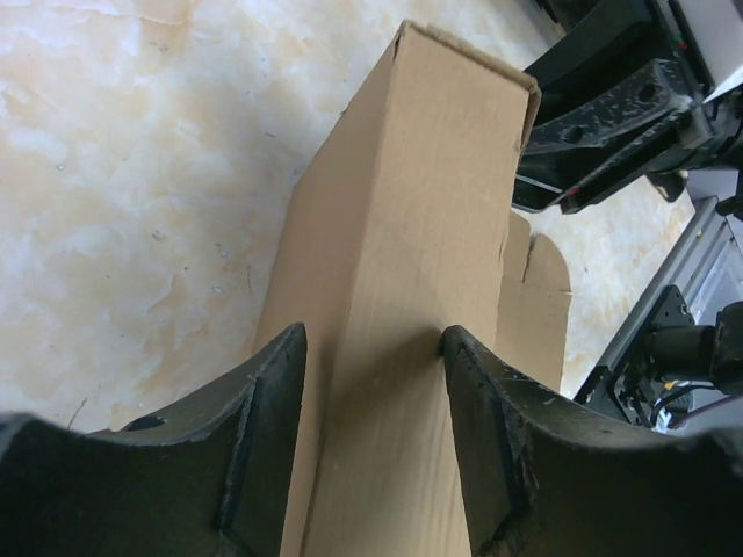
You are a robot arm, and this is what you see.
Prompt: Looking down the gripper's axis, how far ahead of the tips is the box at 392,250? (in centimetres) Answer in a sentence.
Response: The fingertips would draw even with the box at 392,250 after a forward move of 2.1 cm.

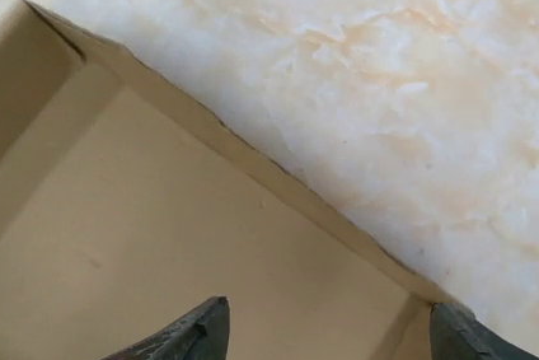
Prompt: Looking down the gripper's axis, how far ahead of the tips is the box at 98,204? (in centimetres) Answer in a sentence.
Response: The fingertips would draw even with the box at 98,204 after a forward move of 12.0 cm.

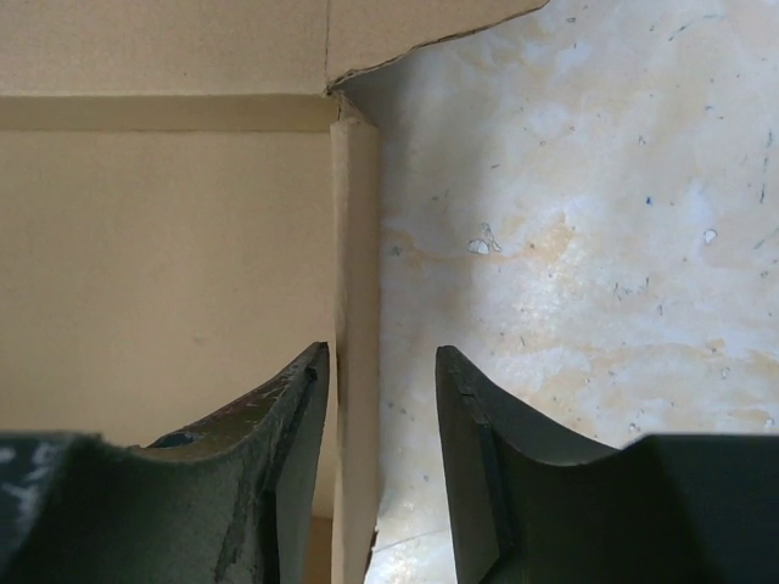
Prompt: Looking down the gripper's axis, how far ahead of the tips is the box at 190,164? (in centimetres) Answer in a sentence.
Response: The fingertips would draw even with the box at 190,164 after a forward move of 8.3 cm.

